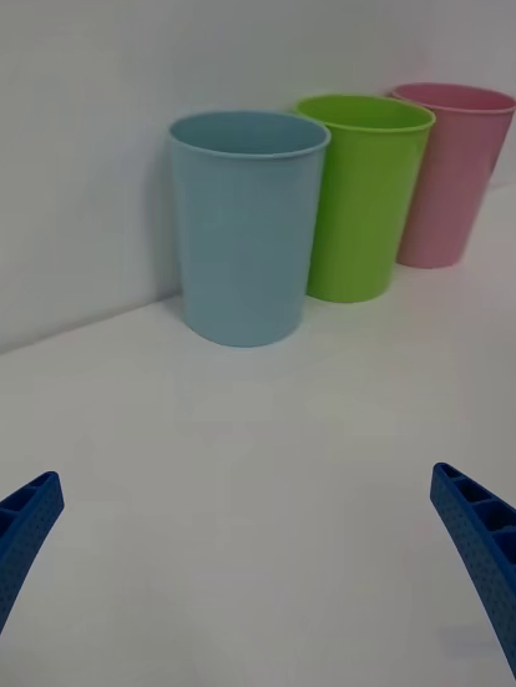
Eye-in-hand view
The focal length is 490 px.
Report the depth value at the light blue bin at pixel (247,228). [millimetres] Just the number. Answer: 478
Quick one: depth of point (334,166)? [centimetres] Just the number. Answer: 54.0
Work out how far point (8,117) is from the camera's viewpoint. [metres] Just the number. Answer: 0.436
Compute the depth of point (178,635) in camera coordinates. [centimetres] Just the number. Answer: 31.7
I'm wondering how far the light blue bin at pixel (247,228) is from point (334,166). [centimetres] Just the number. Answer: 14.0
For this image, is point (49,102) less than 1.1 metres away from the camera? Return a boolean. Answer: true
